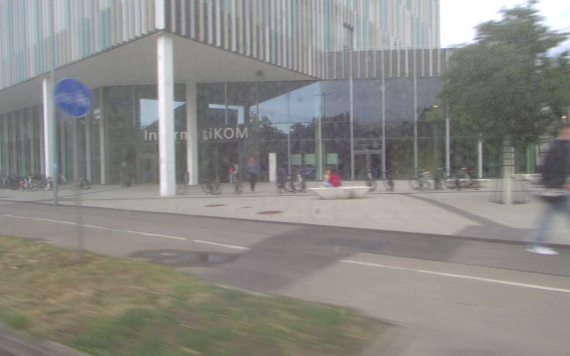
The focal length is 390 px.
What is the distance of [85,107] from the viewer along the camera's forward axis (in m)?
6.39

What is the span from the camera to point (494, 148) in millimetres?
11519

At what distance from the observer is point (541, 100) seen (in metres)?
10.3

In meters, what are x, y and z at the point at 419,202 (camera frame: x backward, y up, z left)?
(-12.67, -0.78, -4.42)

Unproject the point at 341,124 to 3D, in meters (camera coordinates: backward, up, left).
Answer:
(-31.15, 4.16, -4.56)

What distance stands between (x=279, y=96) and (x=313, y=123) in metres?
7.43

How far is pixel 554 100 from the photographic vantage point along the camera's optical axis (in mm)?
10465

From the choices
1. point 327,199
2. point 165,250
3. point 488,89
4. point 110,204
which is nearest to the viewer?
point 165,250

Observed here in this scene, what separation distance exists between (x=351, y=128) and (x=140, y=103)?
17.4 m

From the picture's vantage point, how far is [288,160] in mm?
31498

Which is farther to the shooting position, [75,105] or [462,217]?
[462,217]

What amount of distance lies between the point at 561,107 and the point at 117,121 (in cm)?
7144

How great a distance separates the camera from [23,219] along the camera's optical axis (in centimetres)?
1301

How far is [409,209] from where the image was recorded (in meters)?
11.2

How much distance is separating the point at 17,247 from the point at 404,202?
412 inches

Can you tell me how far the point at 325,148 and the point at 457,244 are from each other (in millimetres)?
24968

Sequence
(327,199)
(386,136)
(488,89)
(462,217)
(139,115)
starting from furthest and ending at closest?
(139,115)
(386,136)
(327,199)
(488,89)
(462,217)

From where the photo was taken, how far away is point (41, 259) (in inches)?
263

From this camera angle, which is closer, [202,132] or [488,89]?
[488,89]

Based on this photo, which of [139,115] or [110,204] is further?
[139,115]

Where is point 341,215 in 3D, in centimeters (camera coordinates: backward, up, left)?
(-1056, -98, -154)

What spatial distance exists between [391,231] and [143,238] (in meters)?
5.23

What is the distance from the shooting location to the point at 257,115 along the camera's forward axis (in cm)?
3140
